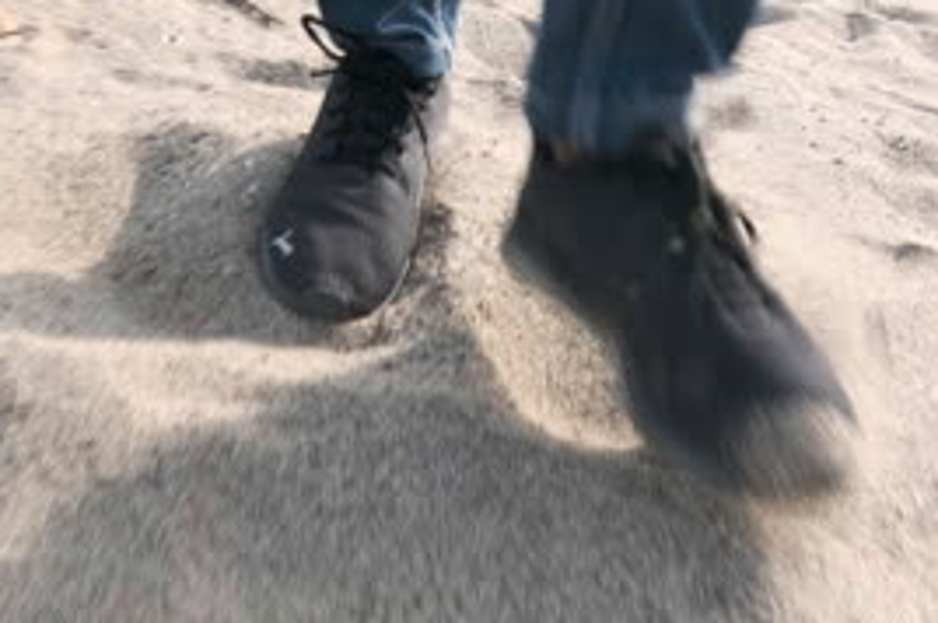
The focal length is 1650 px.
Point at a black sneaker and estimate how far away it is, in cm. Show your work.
Location: (687, 316)
Endpoints: (540, 145), (827, 488)
Apparent size = sqrt((827 - 540)^2 + (488 - 145)^2) = 447 px
Real size: about 25.4 cm
Depth = focal length * real size / apparent size = 1650 * 25.4 / 447 = 93.8 cm
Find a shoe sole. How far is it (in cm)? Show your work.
Location: (663, 439)
Endpoints: (502, 257), (820, 495)
Apparent size = sqrt((820 - 502)^2 + (495 - 257)^2) = 397 px
Real size: about 21.6 cm
Depth = focal length * real size / apparent size = 1650 * 21.6 / 397 = 89.8 cm
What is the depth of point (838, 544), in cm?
95.2
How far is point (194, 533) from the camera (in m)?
0.894
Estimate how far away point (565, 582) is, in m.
0.900
